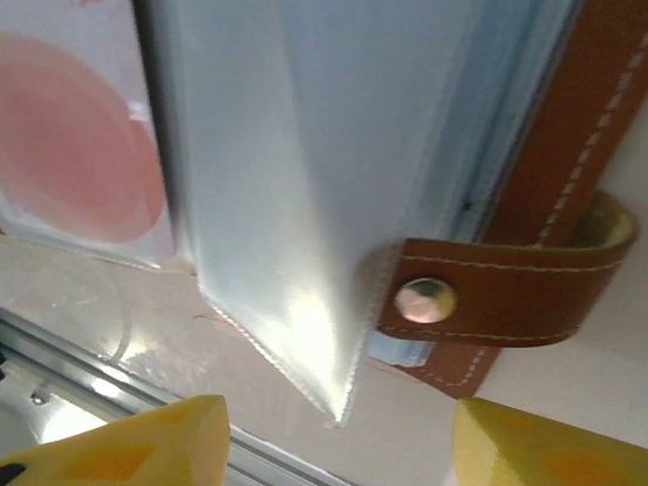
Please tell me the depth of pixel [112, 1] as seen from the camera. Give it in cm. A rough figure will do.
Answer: 9
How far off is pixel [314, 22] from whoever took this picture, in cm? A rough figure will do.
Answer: 7
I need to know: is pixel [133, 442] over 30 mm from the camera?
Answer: Yep
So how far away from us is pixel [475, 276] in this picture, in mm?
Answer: 70
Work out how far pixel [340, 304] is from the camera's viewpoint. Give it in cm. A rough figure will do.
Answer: 9
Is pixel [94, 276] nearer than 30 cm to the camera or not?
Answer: Yep
